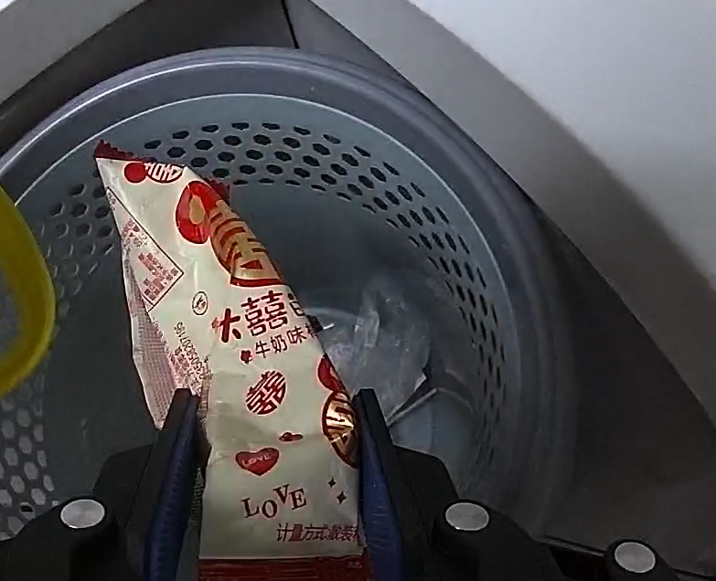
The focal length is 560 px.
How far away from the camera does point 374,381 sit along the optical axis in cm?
35.7

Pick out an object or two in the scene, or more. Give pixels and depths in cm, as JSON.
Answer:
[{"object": "snack wrapper", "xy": [232, 316], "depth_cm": 12.0}, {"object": "grey perforated bin", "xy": [499, 298], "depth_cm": 19.2}]

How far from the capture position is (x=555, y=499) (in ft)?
0.488

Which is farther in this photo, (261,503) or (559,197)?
(559,197)

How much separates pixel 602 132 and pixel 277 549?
104 mm

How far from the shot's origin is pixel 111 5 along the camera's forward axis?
18.5 cm

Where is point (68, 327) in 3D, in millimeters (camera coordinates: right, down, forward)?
(-160, 21, 284)

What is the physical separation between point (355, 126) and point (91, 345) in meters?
0.206

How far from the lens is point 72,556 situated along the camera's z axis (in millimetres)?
61

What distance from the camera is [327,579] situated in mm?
93

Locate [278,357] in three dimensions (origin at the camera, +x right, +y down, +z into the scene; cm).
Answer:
(-1.6, 1.4, 11.3)

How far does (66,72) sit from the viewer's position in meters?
0.200

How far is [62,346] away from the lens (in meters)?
0.282

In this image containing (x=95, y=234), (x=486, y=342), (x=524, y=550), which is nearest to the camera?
(x=524, y=550)

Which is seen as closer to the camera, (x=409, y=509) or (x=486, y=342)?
(x=409, y=509)

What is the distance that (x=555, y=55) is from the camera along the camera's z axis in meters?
0.117

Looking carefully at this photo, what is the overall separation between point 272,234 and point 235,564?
252 millimetres

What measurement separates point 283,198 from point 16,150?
0.138 meters
